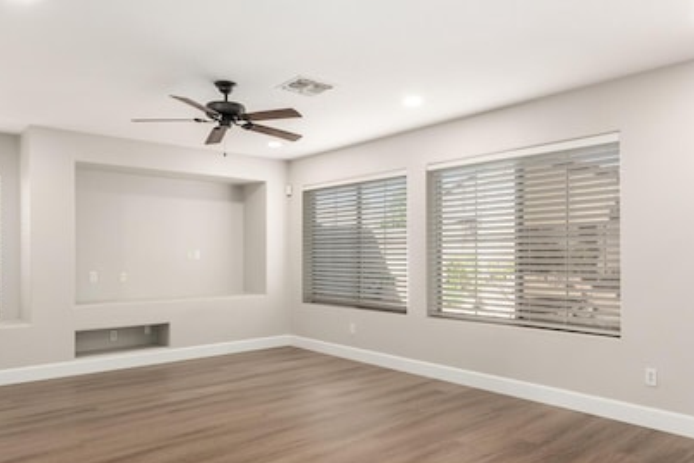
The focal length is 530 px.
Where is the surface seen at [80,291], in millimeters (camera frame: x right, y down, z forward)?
(-3154, 722, 6297)

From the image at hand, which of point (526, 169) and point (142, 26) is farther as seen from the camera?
point (526, 169)

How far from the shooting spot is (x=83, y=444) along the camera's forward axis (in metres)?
3.56

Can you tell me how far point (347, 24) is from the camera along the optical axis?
3235mm

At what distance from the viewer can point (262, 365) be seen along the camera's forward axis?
609 cm

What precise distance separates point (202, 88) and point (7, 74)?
141cm

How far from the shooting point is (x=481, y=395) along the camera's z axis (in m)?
4.76

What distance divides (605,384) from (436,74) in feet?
9.01

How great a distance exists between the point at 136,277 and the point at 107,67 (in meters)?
3.44

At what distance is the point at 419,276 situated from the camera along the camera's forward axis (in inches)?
224

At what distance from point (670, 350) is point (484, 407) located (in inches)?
57.6

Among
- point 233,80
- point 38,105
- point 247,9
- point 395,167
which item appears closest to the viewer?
point 247,9

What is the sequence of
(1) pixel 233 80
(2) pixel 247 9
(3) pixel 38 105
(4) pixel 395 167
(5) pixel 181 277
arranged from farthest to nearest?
(5) pixel 181 277
(4) pixel 395 167
(3) pixel 38 105
(1) pixel 233 80
(2) pixel 247 9

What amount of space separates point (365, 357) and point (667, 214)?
11.7 feet

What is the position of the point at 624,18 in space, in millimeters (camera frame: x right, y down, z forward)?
(1607, -1230, 3129)

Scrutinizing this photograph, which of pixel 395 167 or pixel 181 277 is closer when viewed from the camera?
pixel 395 167

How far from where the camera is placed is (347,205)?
22.4ft

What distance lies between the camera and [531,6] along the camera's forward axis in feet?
9.80

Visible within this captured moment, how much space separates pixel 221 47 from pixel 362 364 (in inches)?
154

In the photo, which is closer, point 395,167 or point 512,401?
point 512,401

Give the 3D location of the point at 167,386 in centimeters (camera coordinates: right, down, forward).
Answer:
(-175, 153, 517)

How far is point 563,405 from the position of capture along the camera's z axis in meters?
4.35

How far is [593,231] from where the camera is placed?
4.30 m
